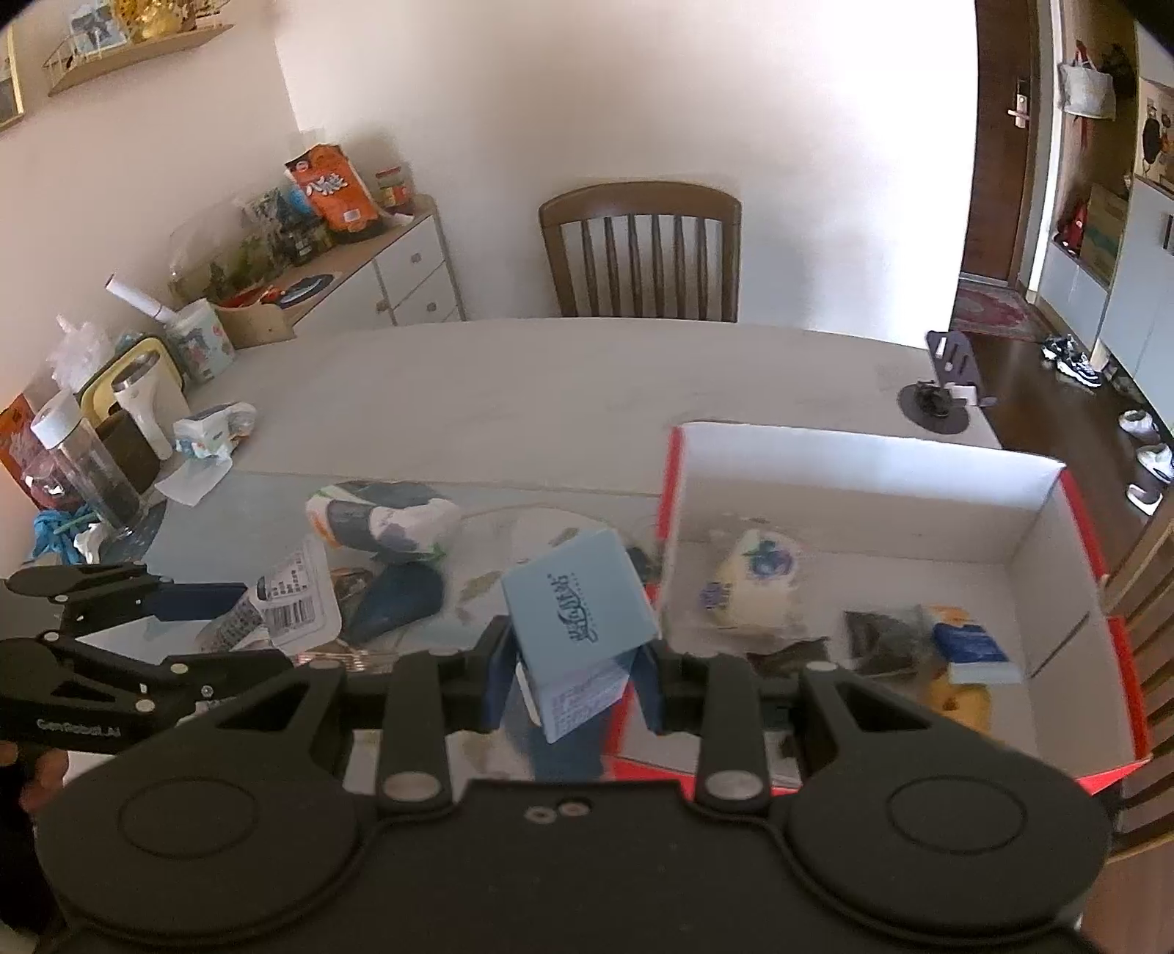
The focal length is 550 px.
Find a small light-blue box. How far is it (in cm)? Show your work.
Position in the image: (580, 610)
Edge pixels: (522, 658), (648, 601)
Apparent size = √((648 - 522)² + (658 - 601)²) = 138 px
Real size ≈ 3.0 cm
Distance from the camera = focal length × real size / apparent size = 550 × 3.0 / 138 = 12.0 cm
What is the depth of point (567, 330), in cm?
65.3
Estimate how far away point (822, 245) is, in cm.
106.2
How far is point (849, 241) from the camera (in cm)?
103.3
